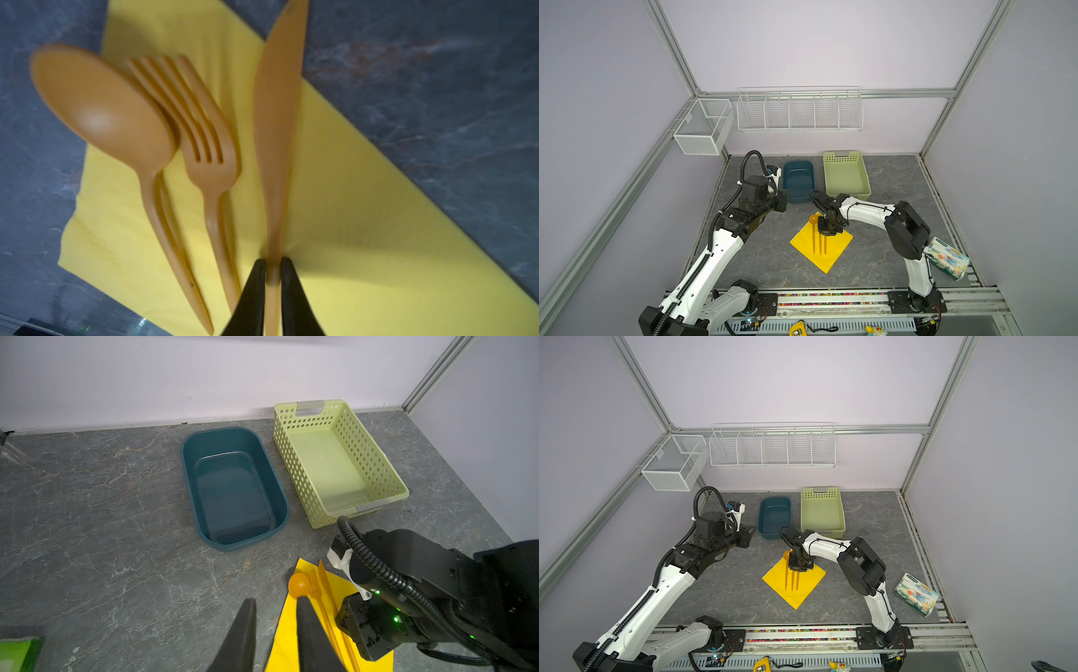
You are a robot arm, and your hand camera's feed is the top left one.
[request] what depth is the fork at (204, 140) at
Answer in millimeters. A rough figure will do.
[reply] 69 mm
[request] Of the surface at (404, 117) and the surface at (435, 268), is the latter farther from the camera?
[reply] yes
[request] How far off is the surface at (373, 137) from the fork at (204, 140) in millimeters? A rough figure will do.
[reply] 58 mm
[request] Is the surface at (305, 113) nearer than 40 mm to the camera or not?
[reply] no
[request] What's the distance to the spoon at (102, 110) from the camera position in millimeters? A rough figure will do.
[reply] 62 mm
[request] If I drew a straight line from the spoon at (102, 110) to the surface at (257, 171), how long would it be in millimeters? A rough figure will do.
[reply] 55 mm
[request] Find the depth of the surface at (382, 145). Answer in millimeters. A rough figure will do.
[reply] 61 mm
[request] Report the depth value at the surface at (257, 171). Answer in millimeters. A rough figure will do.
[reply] 73 mm
